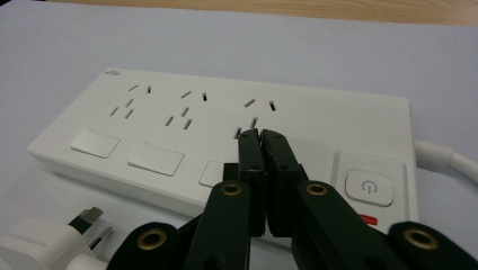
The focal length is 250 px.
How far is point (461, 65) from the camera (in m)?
0.17
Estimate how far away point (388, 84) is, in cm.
17.0
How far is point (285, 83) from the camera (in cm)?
18.7
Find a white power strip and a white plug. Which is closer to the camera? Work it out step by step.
White power strip: pixel (140, 140), depth ≈ 14.0 cm
White plug: pixel (44, 244), depth ≈ 9.7 cm
Comparison: 9.7 < 14.0
Closer: white plug
